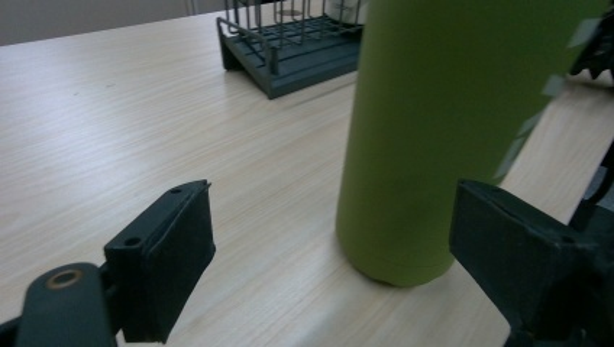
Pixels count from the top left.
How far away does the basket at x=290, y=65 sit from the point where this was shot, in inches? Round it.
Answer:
13 inches.
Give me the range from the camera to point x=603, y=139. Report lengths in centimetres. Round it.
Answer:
29 centimetres.
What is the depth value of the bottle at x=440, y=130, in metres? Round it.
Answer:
0.10 metres.
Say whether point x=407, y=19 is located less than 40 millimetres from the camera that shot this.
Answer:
No.
